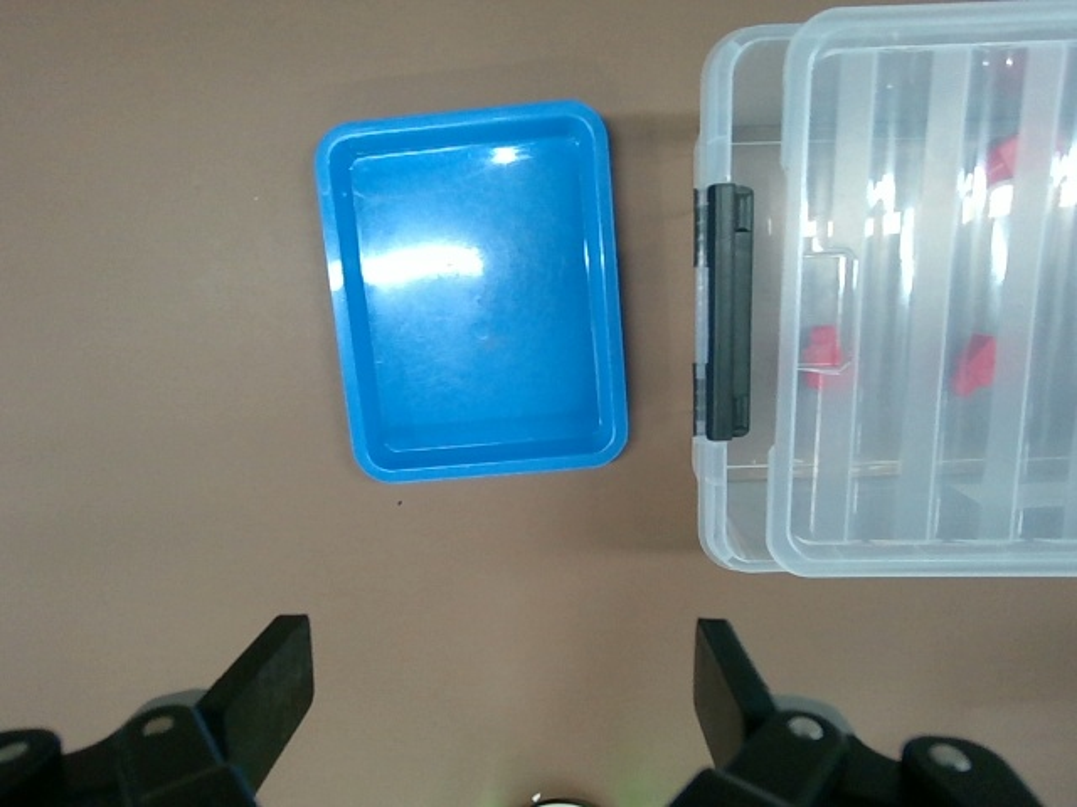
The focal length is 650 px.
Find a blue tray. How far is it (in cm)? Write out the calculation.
Location: (468, 219)
Edges: (458, 113), (488, 474)
Size in the image = √((488 - 458)² + (474 - 113)²) = 362 px
True size ≈ 32.9 cm
Distance = focal length × true size / size in the image = 650 × 32.9 / 362 = 59.1 cm
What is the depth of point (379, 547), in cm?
67.1
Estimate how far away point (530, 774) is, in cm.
71.3
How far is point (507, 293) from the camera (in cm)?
62.5
